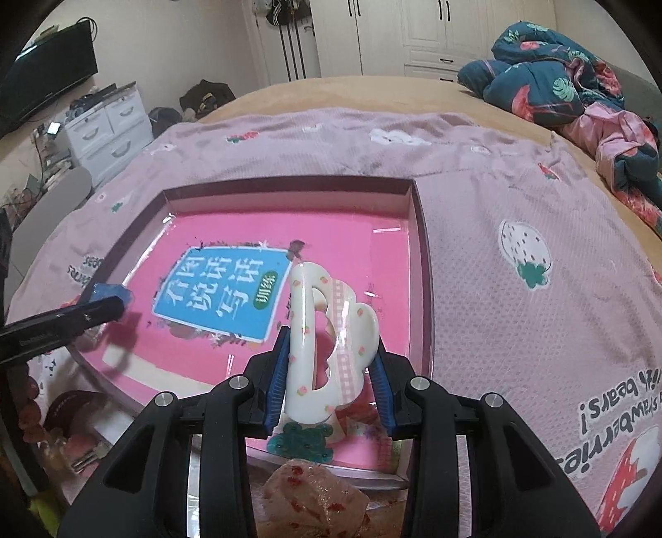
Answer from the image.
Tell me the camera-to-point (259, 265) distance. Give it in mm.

Along the camera's viewing axis, point (259, 265) is 206 mm out.

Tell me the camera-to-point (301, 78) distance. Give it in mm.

Along the camera's viewing axis, point (301, 78) is 2418 mm out.

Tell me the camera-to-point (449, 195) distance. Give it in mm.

Along the camera's viewing axis, point (449, 195) is 237 mm out.

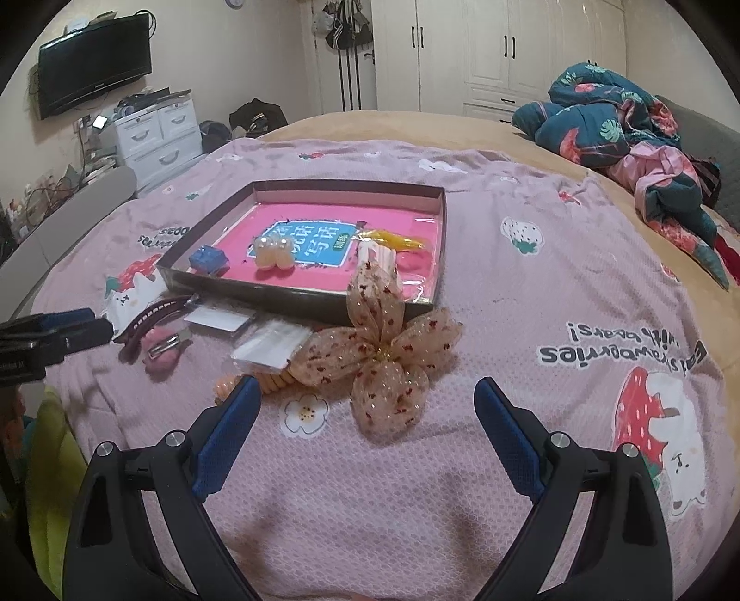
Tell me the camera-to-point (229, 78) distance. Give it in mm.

Along the camera's viewing axis, point (229, 78) is 1606 mm out.

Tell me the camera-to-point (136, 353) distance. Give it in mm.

Along the camera's viewing axis, point (136, 353) is 209 mm out.

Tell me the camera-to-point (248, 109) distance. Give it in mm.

Along the camera's viewing axis, point (248, 109) is 1807 mm out.

